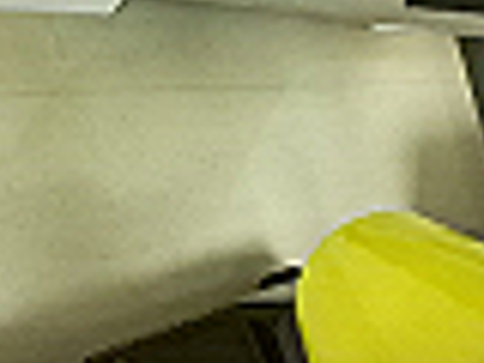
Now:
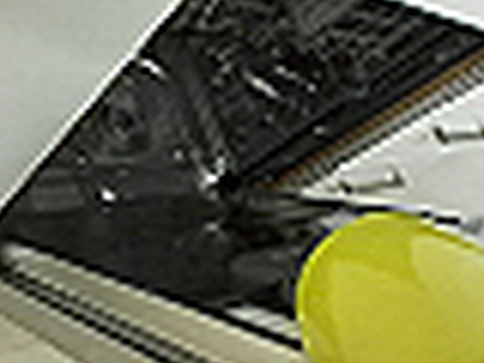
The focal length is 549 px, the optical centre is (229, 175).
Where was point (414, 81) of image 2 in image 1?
out of view
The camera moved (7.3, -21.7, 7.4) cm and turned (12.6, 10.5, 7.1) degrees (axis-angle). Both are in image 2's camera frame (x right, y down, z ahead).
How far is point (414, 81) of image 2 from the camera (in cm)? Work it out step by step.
Match in image 1: out of view, so can't triangulate
Depth by eye ≈ 91.7 cm
